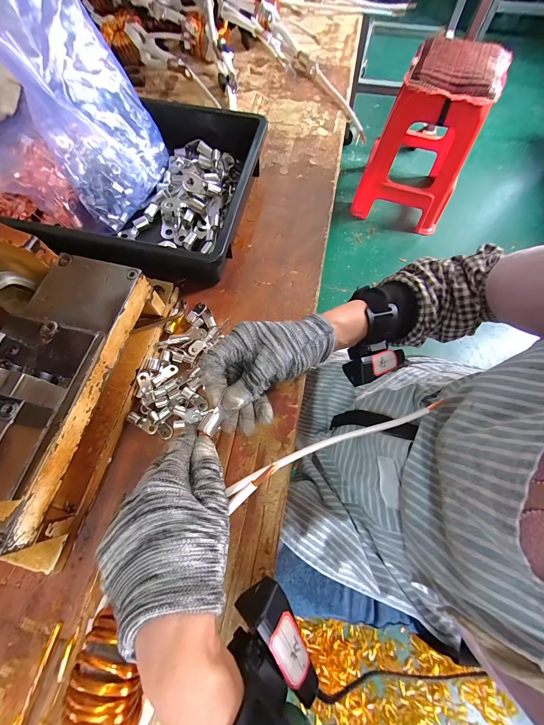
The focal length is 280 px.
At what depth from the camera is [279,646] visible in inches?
7.21

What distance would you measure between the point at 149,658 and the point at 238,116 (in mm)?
538

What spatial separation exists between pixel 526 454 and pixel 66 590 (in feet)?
1.23

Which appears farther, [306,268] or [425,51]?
[425,51]

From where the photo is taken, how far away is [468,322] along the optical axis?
309mm

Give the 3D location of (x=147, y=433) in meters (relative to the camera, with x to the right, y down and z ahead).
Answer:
(-0.133, 0.075, 0.303)

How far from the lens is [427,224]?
1.26 m

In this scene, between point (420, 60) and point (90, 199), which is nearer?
point (90, 199)

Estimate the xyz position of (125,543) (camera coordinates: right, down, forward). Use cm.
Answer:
(-9.2, 11.4, 17.8)

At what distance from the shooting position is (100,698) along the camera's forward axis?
160 millimetres

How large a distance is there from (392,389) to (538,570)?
251mm

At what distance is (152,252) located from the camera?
307 mm

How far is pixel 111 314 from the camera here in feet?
0.84

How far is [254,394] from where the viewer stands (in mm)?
245

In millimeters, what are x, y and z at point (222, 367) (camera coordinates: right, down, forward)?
(-44, 5, 247)

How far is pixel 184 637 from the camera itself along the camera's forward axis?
151 millimetres

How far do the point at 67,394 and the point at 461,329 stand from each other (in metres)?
0.39

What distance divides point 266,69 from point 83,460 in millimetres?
691

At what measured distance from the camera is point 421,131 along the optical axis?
4.076ft

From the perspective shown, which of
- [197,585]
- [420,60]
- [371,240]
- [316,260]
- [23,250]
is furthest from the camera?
[371,240]

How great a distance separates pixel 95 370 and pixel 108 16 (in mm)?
653

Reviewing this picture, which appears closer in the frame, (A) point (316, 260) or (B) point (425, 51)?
(A) point (316, 260)

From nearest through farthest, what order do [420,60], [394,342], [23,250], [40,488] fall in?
[40,488] < [23,250] < [394,342] < [420,60]
